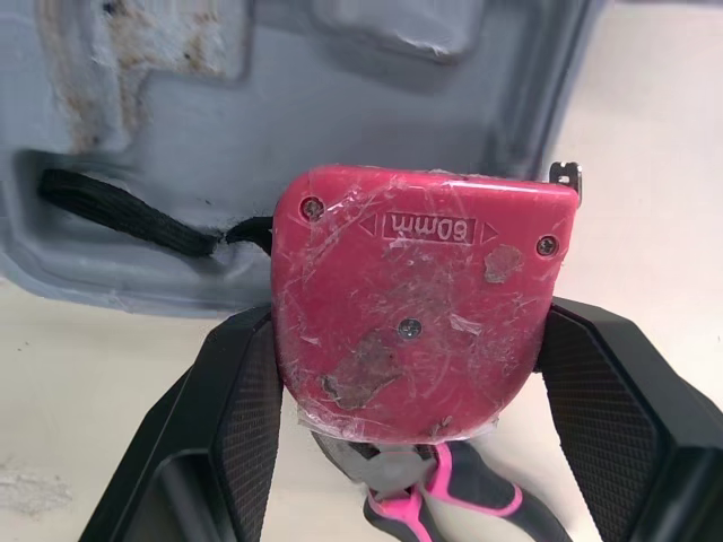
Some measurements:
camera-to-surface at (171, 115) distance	105 mm
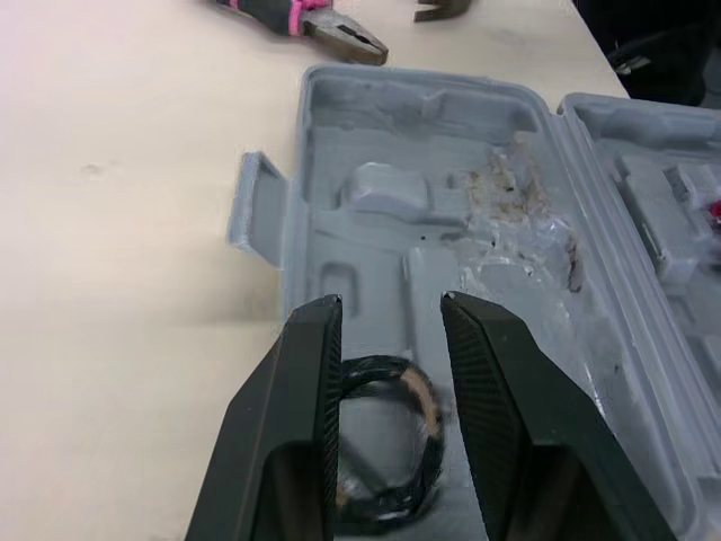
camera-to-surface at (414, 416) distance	137 mm
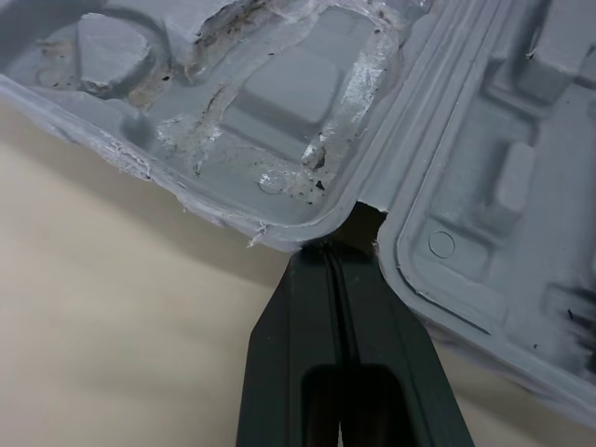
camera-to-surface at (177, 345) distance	109 mm
